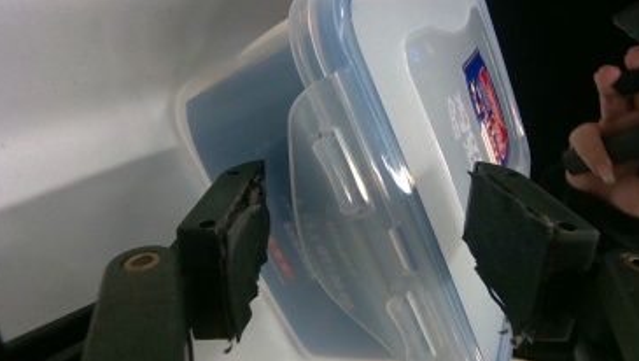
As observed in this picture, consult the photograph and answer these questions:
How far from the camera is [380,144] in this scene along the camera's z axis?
0.078 metres

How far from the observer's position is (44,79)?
0.100m

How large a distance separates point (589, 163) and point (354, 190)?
0.267 meters

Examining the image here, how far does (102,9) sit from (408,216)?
106mm

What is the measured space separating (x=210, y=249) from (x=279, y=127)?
3.7 cm

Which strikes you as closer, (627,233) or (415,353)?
(415,353)

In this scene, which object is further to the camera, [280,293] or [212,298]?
[280,293]

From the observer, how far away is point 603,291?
0.060m

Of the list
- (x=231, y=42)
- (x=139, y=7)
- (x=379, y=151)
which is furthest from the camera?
(x=231, y=42)

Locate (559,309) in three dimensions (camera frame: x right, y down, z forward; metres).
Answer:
(0.046, 0.024, 0.070)

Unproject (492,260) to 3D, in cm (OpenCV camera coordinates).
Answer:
(3.9, 1.8, 8.5)

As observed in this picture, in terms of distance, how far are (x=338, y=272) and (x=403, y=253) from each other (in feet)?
0.063

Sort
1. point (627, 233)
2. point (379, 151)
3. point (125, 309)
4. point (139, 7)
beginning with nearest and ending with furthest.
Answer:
point (125, 309)
point (379, 151)
point (139, 7)
point (627, 233)

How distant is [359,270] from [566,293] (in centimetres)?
4.2

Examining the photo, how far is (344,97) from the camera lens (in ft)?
0.250

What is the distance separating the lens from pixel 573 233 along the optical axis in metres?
0.064

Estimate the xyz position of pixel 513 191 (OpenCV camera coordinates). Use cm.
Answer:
(4.1, 0.2, 7.9)

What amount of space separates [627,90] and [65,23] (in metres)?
0.316

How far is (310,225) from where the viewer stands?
3.68 inches

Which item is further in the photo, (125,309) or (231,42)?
(231,42)

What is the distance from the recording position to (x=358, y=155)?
0.078 m

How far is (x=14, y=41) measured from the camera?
96 millimetres

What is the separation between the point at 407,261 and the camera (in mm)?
83
